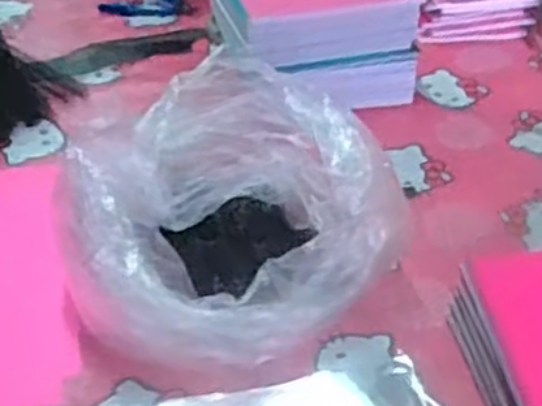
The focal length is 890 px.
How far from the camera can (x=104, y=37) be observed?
1.172m

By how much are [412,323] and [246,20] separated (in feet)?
1.245

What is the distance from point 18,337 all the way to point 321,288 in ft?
0.838

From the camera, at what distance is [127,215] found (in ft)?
2.424

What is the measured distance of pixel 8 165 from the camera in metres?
0.972

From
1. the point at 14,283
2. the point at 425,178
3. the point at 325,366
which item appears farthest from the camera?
the point at 425,178

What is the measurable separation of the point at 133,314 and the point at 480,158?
441 mm

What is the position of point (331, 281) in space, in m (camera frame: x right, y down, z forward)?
(0.050, 0.065, 0.734)

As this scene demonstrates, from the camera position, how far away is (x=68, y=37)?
1166 millimetres

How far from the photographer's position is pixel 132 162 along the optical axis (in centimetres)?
77.0

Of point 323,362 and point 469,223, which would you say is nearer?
point 323,362

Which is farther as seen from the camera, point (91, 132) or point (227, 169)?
point (227, 169)

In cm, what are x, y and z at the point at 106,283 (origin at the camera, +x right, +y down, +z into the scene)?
(-12.4, 6.1, 70.9)

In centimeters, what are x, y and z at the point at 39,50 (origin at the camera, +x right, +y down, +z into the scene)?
(-27.8, -18.8, 113.7)

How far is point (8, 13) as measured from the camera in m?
1.216

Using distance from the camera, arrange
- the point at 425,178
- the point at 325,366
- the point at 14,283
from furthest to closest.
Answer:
the point at 425,178 → the point at 14,283 → the point at 325,366

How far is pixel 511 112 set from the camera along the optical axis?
1.018m

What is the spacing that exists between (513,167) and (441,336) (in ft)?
0.895

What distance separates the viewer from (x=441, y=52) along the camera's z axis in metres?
1.125

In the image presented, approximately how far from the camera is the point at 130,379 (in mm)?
752

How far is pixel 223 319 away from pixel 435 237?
0.854ft

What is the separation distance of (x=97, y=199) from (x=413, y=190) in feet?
1.108
